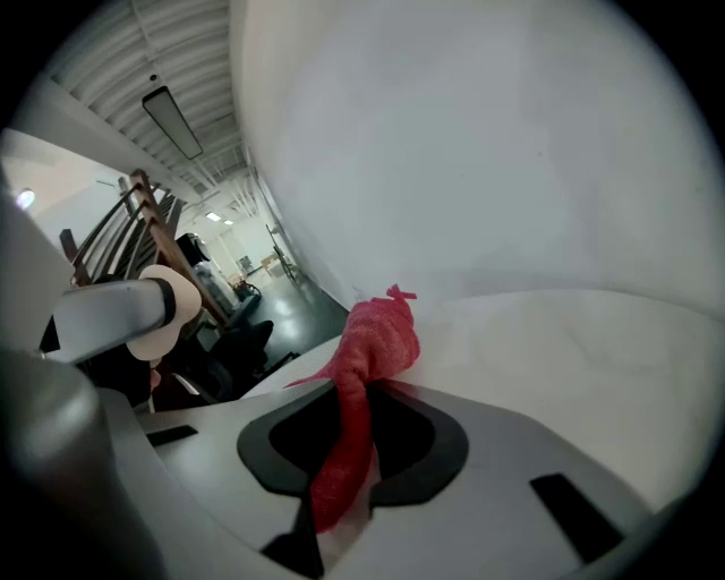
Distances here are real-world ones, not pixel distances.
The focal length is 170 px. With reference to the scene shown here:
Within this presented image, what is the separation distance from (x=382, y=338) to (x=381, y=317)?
0.046ft

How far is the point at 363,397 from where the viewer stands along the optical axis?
0.090 metres

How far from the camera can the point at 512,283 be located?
8.43 inches

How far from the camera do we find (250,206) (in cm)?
289.7

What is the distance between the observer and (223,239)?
304.7 centimetres

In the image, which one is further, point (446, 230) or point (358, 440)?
point (446, 230)

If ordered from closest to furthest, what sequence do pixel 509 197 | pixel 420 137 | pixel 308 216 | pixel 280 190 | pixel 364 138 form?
pixel 509 197 < pixel 420 137 < pixel 364 138 < pixel 308 216 < pixel 280 190

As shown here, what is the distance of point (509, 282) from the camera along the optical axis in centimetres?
21.8

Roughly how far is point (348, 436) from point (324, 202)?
2.484ft

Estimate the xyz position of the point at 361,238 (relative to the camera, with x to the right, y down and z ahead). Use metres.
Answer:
(0.005, -0.184, 0.567)

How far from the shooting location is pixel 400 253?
1.412 feet

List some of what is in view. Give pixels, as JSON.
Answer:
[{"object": "cloth", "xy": [340, 452]}]

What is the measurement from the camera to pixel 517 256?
7.57 inches

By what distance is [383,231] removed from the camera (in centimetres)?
44.5

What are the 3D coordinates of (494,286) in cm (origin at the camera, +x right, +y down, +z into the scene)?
(22.6, -1.0, 24.4)

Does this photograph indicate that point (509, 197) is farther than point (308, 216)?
No

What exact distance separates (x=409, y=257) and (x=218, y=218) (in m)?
4.221

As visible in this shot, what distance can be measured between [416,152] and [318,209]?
0.615 m
